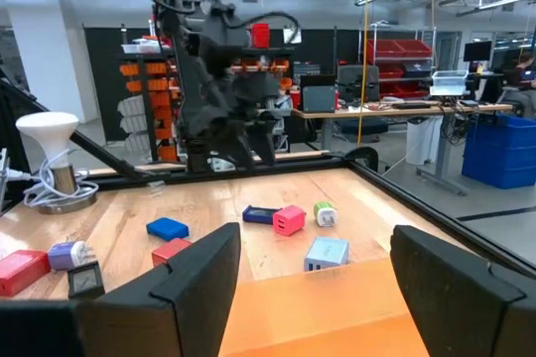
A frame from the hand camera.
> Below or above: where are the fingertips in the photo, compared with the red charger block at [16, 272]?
above
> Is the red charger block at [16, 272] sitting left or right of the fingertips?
left
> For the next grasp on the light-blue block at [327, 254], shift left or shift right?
right
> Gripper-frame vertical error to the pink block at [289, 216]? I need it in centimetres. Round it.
16 cm down
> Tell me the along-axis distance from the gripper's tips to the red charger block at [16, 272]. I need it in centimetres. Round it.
21 cm
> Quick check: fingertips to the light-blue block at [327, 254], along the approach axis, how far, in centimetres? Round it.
24 cm
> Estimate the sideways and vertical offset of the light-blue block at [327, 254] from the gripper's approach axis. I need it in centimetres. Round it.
4 cm to the right and 16 cm down
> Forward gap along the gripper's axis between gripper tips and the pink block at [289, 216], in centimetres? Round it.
33 cm
